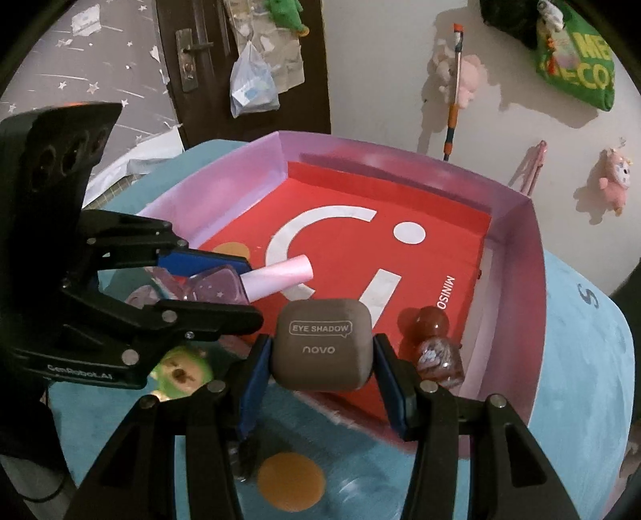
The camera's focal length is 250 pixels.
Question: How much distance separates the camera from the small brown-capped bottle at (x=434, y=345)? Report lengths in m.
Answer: 0.130 m

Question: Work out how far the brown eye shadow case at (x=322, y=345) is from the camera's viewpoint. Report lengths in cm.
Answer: 10.7 cm

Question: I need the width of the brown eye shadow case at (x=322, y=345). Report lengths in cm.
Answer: 4.6 cm

